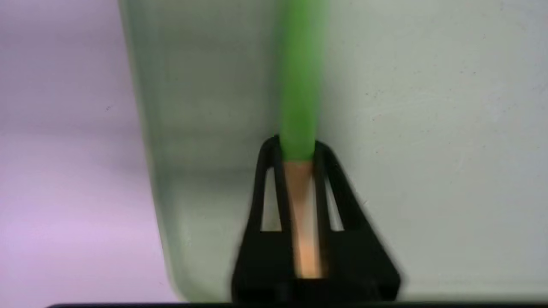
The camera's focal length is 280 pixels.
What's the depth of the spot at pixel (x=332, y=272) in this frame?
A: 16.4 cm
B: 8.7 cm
B
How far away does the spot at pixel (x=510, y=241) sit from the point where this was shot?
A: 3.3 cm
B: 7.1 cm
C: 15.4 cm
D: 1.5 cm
C
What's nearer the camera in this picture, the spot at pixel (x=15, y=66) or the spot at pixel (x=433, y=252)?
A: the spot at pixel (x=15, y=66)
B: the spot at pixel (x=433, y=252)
A
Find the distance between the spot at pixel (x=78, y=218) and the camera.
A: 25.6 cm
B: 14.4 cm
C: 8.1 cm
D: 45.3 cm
B
